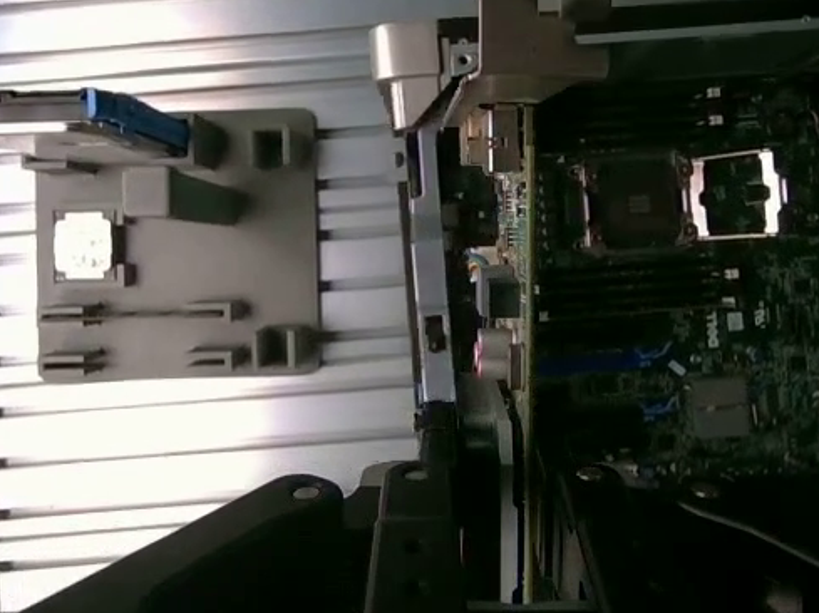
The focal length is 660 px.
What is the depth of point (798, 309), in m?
0.502
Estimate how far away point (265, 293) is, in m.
0.511
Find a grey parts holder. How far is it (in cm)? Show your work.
Location: (178, 263)
Edges: (39, 251), (317, 240)
Span in the image = √((317 - 39)² + (251 - 240)²) = 278 px
True span ≈ 21.5 cm
Depth = focal length · true span / span in the image = 660 · 21.5 / 278 = 51.0 cm
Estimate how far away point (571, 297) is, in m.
0.494
